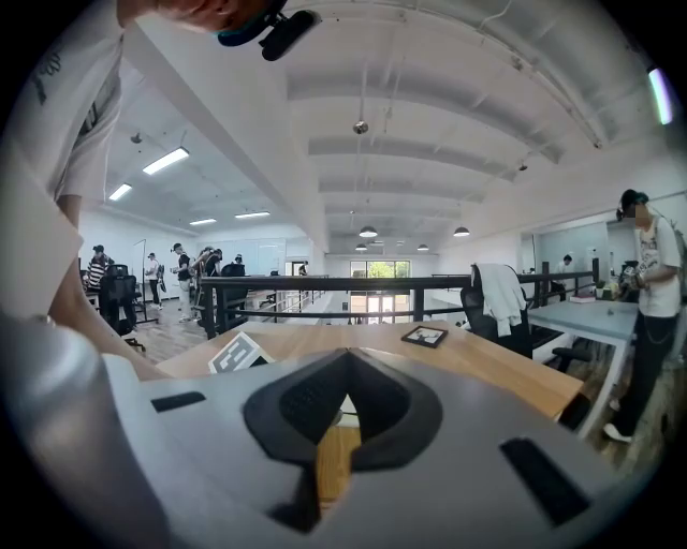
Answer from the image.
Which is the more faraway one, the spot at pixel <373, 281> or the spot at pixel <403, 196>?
the spot at pixel <403, 196>
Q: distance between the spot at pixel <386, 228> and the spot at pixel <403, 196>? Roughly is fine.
1.6 meters
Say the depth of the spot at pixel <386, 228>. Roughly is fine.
6.0 meters
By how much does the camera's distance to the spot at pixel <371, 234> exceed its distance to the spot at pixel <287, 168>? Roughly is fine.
2.0 meters
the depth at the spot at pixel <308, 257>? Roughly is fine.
5.6 meters
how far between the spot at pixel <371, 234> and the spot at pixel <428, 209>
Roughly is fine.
2.6 meters
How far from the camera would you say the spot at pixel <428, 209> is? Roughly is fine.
5.1 meters
